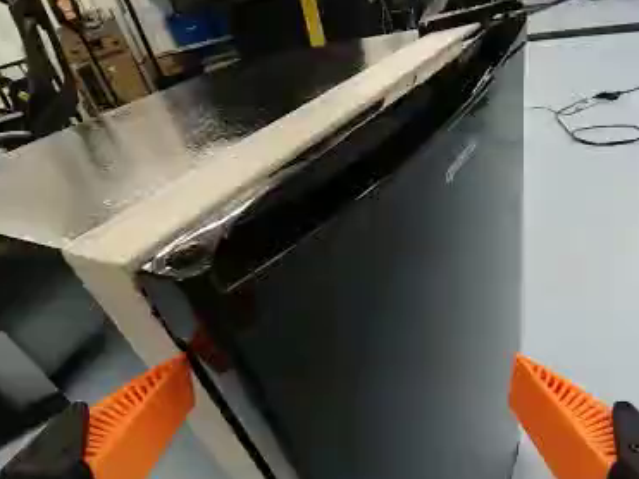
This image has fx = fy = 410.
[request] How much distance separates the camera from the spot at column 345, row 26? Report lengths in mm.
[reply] ~4417 mm.
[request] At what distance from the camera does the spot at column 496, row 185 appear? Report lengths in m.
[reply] ~0.412 m.
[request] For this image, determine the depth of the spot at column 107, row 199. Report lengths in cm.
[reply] ~22.8 cm.
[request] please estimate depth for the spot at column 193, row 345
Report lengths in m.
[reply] ~0.166 m.
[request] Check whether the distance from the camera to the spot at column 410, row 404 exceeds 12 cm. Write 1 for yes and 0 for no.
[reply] 1
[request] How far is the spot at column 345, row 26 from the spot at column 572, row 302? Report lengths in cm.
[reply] ~409.5 cm.
